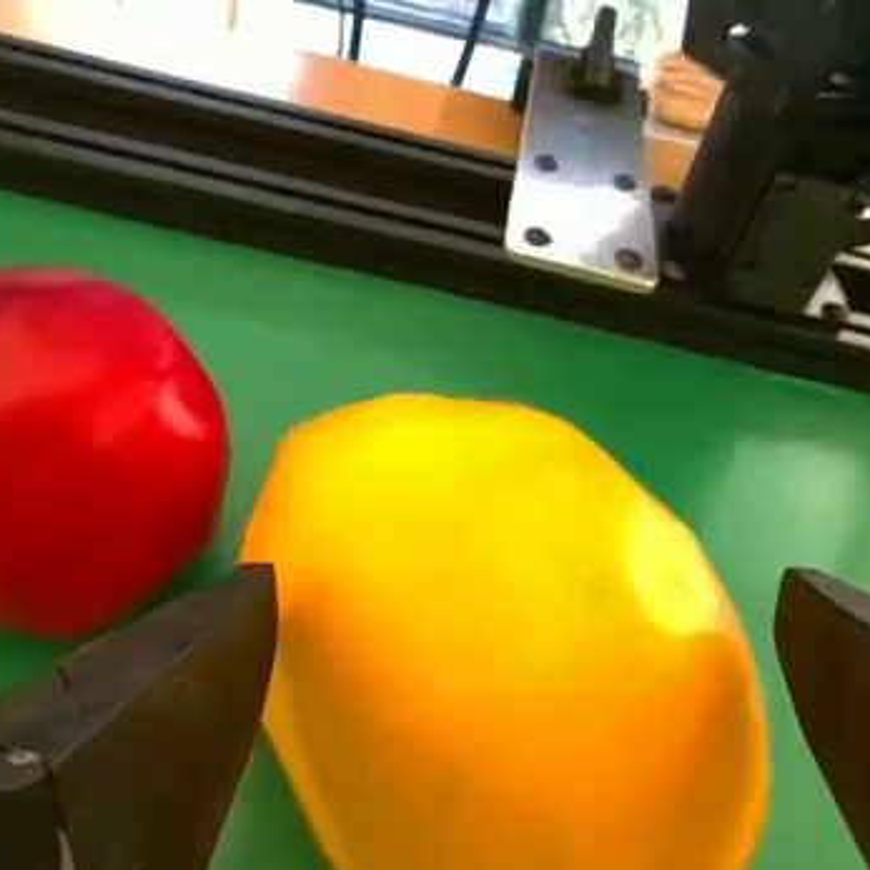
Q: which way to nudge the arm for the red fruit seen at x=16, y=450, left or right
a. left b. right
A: a
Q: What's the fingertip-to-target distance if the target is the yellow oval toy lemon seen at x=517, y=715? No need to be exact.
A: 2 cm
